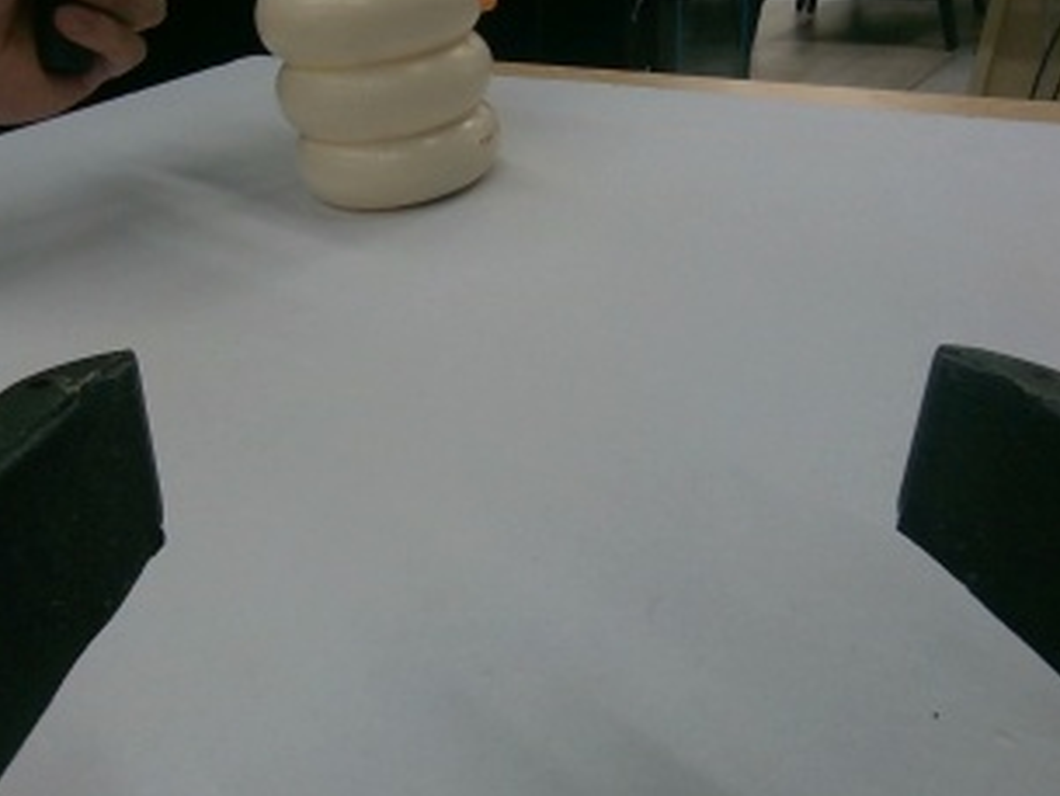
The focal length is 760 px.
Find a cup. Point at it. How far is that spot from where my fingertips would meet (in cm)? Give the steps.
Where the fingertips would meet: pixel (534, 432), depth ≈ 11.2 cm
Cup: pixel (384, 85), depth ≈ 32.3 cm
Forward = object depth − fingertip depth = 32.3 − 11.2 = 21.1 cm
Right of the fingertips ≈ -4.8 cm
Down from the fingertips ≈ -13.6 cm
Total distance = √(forward² + right² + down²) = √(21.1² + (-4.8)² + (-13.6)²) = 25.6 cm
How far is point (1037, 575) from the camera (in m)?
0.074
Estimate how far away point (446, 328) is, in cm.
26.4
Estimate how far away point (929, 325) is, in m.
0.227
